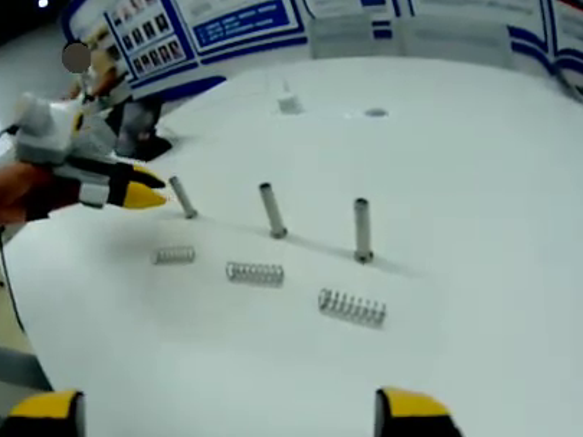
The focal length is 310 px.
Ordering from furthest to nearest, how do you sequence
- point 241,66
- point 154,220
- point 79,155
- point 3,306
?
point 241,66, point 3,306, point 154,220, point 79,155

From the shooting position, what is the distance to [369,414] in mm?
153

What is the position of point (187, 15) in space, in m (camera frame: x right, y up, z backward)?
(-0.849, 1.974, -2.279)

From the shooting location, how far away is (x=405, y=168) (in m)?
0.353

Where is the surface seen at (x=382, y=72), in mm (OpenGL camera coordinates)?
(263, 400, -740)

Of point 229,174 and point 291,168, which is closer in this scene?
point 291,168

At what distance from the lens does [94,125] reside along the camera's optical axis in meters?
1.262

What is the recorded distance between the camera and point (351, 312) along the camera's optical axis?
8.51 inches

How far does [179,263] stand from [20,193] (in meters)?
0.192

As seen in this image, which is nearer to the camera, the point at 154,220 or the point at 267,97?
the point at 154,220

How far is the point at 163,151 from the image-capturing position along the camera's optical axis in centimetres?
59.6

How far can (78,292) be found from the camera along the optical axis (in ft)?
0.973

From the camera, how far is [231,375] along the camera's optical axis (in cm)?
19.1

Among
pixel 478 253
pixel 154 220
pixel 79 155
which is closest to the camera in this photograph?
pixel 478 253

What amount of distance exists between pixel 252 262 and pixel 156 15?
10.717ft

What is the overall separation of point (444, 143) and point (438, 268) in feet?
0.772

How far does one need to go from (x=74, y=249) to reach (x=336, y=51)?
6.329ft

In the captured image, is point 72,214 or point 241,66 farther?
point 241,66

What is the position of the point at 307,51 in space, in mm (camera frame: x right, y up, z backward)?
(183, 1330, -2148)

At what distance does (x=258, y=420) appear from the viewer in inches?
6.37

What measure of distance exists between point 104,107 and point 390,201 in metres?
2.421

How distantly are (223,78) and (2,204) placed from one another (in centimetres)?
285.6

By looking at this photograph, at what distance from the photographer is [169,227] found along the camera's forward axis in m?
0.360
